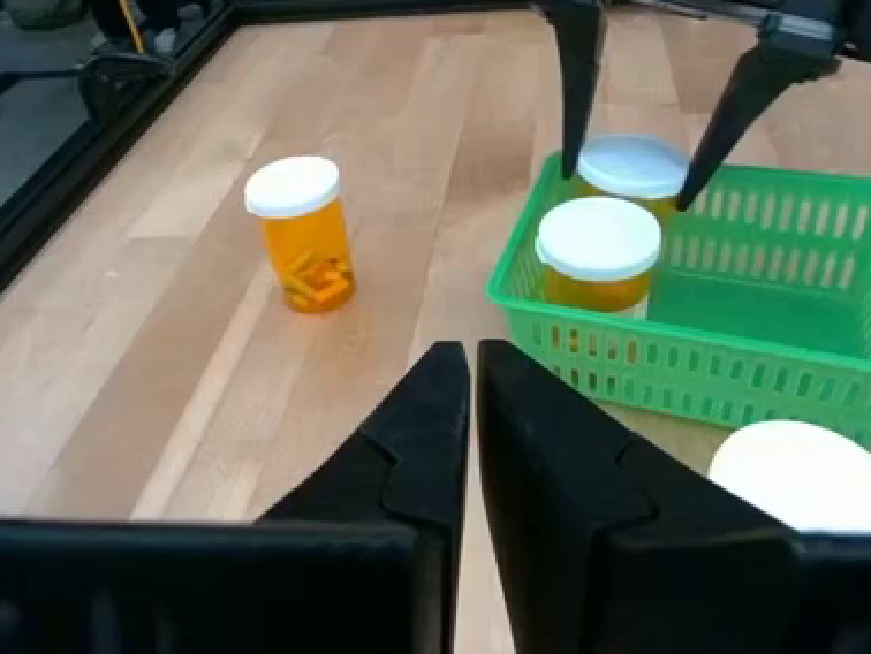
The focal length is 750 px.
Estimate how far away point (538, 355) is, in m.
0.290
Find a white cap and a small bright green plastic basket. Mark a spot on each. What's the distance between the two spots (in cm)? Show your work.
White cap: pixel (597, 242), depth ~ 27.8 cm
Small bright green plastic basket: pixel (814, 293), depth ~ 33.2 cm
Offset in the image plane ~ 11.5 cm
Depth offset = 33.2 - 27.8 = 5.4 cm
Distance = sqrt(offset in the image plane**2 + depth offset**2) = sqrt(11.5**2 + 5.4**2) = 12.7 cm
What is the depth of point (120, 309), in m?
0.391
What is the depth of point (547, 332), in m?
0.277
